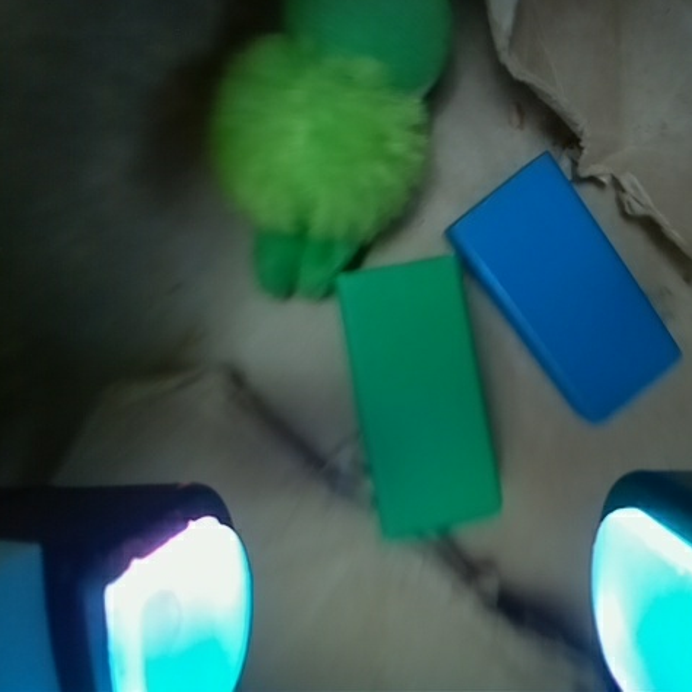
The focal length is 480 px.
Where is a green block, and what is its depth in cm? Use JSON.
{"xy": [407, 327], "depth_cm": 10.9}
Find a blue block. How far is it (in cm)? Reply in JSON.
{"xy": [531, 241], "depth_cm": 11.1}
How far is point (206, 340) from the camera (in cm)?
12.1
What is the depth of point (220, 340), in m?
0.12
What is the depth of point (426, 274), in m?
0.11
